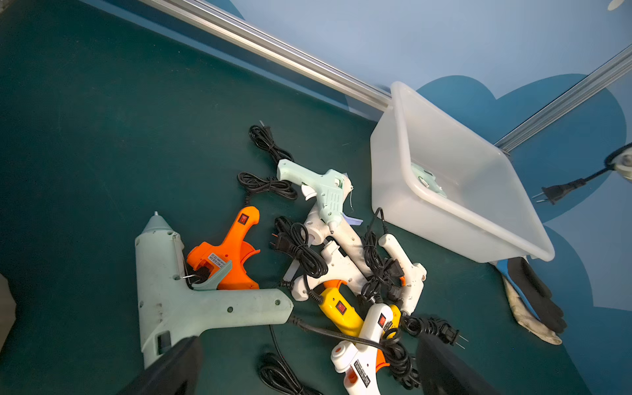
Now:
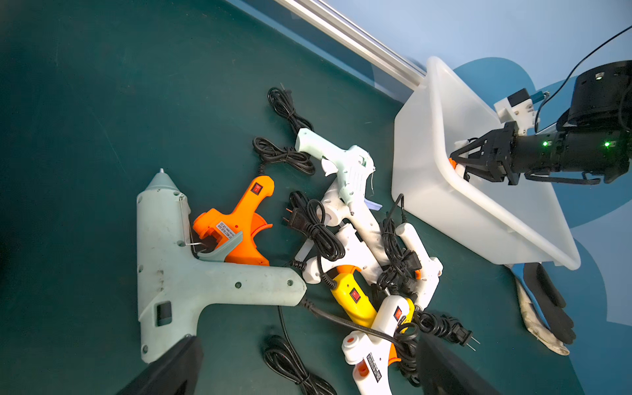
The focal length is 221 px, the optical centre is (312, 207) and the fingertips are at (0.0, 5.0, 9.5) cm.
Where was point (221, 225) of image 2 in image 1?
[212, 256]
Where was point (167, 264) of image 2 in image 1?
[164, 297]
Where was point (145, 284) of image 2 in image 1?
[146, 317]
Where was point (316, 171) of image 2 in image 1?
[298, 196]
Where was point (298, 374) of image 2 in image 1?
[292, 387]
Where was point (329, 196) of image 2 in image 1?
[311, 218]
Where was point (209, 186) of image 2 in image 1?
[200, 221]
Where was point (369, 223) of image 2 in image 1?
[351, 238]
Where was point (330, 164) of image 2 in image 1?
[310, 189]
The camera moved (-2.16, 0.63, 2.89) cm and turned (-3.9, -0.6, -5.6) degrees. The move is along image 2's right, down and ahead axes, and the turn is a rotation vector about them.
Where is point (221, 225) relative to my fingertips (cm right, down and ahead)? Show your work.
Same point in image 1: (212, 256)
Lens distortion: small
Corrected for the turn = (212, 256) rotated by (3.9, 0.6, 5.6) degrees = (212, 231)
Shift in x = 212 − 221 = -9 px, too small to triangulate
Estimated depth ≈ 22.9 cm
Right of the camera ≈ -9.5 cm
Down from the camera ≈ 1.7 cm
From the fingertips = (right, down, depth) − fingertips = (-9.5, 1.7, 22.9) − (0.0, 5.0, 9.5) = (-9.5, -3.3, 13.4) cm
Is that point where the fingertips would close? no
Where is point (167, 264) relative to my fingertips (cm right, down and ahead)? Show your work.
Same point in image 1: (164, 297)
Lens distortion: small
Corrected for the turn = (164, 297) rotated by (3.9, 0.6, 5.6) degrees = (164, 265)
Shift in x = 164 − 167 = -3 px, too small to triangulate
Estimated depth ≈ 18.2 cm
Right of the camera ≈ -12.0 cm
Down from the camera ≈ 4.3 cm
From the fingertips = (right, down, depth) − fingertips = (-12.0, 4.3, 18.2) − (0.0, 5.0, 9.5) = (-12.0, -0.7, 8.7) cm
Is that point where the fingertips would close? no
